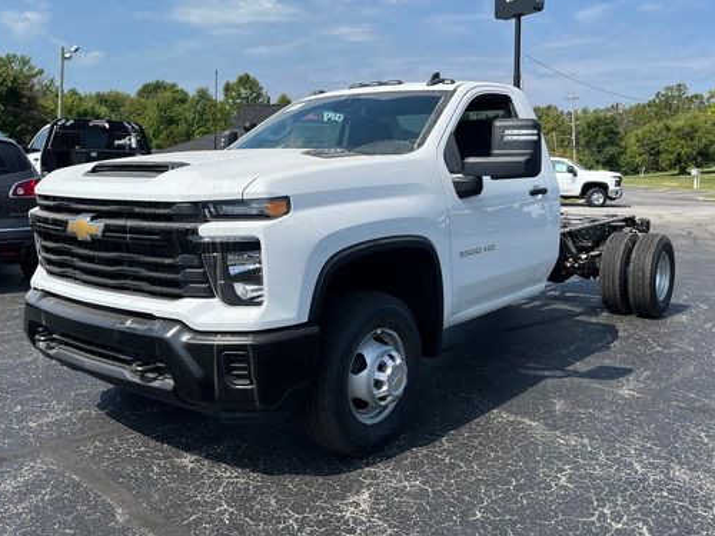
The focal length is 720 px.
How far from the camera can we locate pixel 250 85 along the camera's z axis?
5893 cm

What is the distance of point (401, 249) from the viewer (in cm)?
367

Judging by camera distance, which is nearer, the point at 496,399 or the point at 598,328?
the point at 496,399

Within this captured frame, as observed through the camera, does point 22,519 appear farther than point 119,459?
No

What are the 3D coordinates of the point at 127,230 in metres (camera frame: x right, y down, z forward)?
(-1.05, -0.17, 3.26)

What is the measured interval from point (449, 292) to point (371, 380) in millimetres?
807

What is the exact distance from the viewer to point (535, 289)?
5.36 meters

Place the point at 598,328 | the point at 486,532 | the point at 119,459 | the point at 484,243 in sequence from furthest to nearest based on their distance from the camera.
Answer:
the point at 598,328 > the point at 484,243 > the point at 119,459 > the point at 486,532

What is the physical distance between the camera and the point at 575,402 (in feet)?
15.0

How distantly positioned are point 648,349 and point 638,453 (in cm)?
221

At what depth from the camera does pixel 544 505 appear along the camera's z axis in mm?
3271

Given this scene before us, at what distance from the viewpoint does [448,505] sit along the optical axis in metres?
3.25

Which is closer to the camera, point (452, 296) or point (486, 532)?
point (486, 532)

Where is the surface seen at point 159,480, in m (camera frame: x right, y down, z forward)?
(-0.95, 1.02, 3.46)

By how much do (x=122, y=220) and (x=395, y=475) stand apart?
1.78 metres

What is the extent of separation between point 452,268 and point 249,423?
1.52 m

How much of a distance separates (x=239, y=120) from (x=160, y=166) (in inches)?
560

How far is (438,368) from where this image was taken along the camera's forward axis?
528 cm

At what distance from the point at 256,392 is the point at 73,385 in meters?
2.29

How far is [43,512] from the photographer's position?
3.15m

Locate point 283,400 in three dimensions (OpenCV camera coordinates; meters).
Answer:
(-0.32, 0.58, 3.15)

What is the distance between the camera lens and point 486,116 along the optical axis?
4.98 m

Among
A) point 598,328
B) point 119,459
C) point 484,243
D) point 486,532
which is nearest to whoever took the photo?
point 486,532
